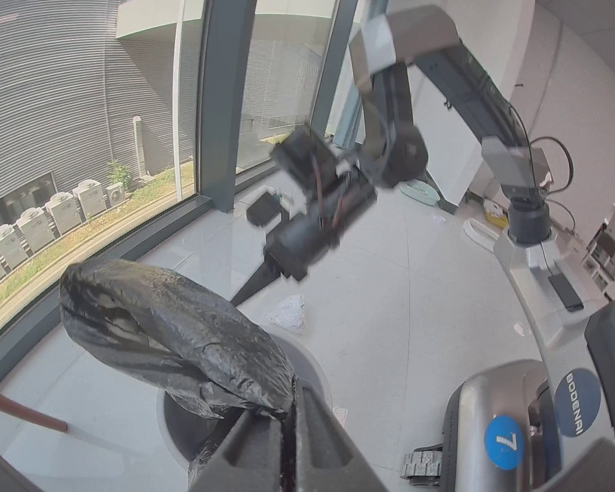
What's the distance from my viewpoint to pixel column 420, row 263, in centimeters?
Depth: 108.1 cm.
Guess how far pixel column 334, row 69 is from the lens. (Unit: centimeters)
Maybe 176.4 cm.
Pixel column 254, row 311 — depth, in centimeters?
About 62.8 cm.
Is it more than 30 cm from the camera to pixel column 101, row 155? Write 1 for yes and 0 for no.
1
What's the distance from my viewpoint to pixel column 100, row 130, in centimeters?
Roughly 44.3 cm.
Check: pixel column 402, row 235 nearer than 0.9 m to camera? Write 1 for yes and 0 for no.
0
